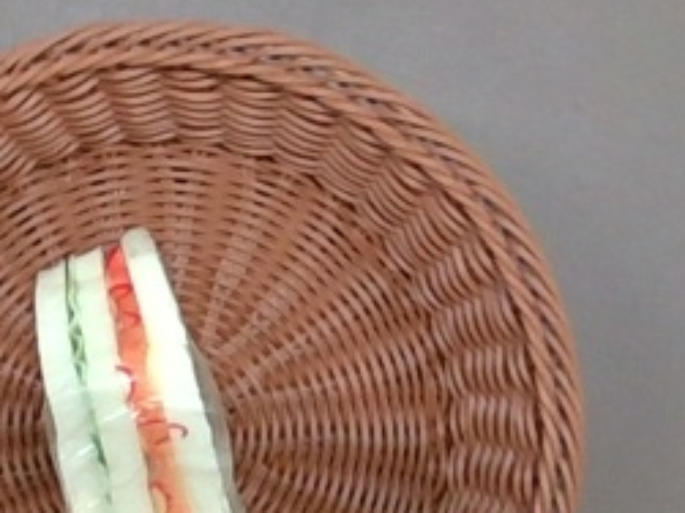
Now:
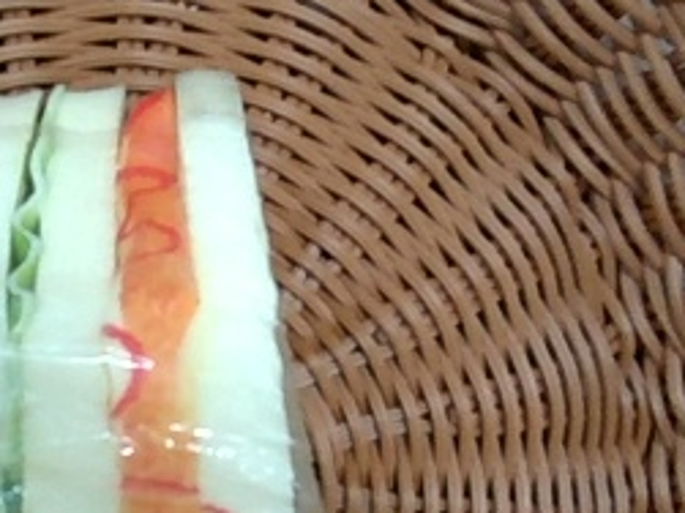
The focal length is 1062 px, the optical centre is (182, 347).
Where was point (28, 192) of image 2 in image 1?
[72, 315]
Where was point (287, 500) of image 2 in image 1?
[202, 413]
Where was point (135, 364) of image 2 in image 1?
[130, 379]
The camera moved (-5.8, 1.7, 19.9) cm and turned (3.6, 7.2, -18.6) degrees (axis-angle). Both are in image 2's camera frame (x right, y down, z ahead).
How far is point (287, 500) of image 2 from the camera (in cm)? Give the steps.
In image 1: (202, 413)
Lens distortion: small
Corrected for the turn = (202, 413) rotated by (-3.6, -7.2, 18.6) degrees = (37, 461)
Shift in x = 37 - 287 = -250 px
Pixels from centre = 37 - 182 = -145 px
Depth = (focal length * move right - pixels from centre * move ahead) / shift = (1062 * (-5.8) - (-145) * 19.9) / (-250) = (-6159.6 - (-2885.5)) / (-250) = -3274.1 / (-250) = 13.1 cm
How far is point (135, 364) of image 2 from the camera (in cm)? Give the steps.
In image 1: (130, 379)
Lens distortion: small
Corrected for the turn = (130, 379) rotated by (-3.6, -7.2, 18.6) degrees = (-22, 405)
Shift in x = -22 - 135 = -157 px
Pixels from centre = -22 - 182 = -204 px
Depth = (focal length * move right - pixels from centre * move ahead) / shift = (1062 * (-5.8) - (-204) * 19.9) / (-157) = (-6159.6 - (-4059.6)) / (-157) = -2100 / (-157) = 13.4 cm
